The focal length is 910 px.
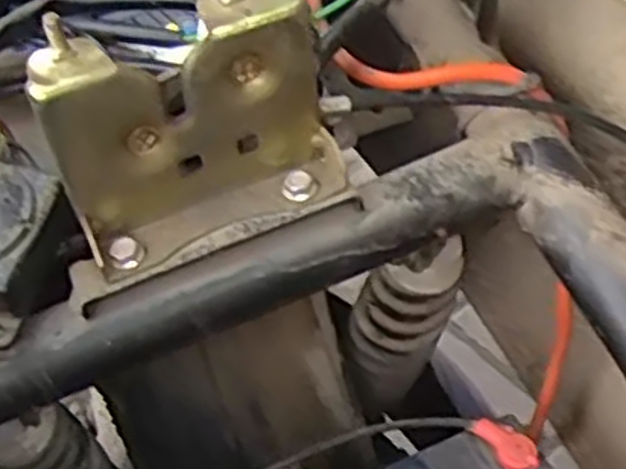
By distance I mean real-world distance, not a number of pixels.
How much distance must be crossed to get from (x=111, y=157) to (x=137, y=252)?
0.037 meters

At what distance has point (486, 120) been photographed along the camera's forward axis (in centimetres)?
38.9

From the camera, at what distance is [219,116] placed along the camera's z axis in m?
0.322

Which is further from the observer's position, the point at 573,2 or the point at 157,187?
the point at 573,2

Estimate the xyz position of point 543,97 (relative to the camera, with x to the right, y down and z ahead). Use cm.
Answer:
(9.7, -5.8, 39.0)

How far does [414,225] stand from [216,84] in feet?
0.323

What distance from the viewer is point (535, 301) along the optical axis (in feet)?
1.772

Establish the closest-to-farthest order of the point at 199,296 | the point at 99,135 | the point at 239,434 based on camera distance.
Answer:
the point at 99,135
the point at 199,296
the point at 239,434

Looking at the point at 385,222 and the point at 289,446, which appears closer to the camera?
the point at 385,222

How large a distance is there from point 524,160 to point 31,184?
0.635 feet

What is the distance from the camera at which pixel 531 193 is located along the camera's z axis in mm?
371

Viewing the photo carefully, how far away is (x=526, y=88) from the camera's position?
387 mm

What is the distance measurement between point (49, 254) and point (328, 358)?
8.54 inches

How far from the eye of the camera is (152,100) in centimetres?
30.6

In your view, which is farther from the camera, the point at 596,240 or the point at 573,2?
the point at 573,2

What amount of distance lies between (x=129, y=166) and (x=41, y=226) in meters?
0.038

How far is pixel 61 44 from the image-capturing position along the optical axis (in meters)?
0.293

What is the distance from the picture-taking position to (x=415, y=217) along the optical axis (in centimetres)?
35.8

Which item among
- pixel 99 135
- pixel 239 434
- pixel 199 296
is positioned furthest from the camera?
pixel 239 434

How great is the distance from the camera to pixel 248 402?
1.578 feet

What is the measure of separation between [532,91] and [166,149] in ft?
0.530

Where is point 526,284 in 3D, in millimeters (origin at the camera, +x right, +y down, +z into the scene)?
(124, 29, 539)

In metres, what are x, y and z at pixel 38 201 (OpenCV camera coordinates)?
(-0.097, -0.012, 0.318)
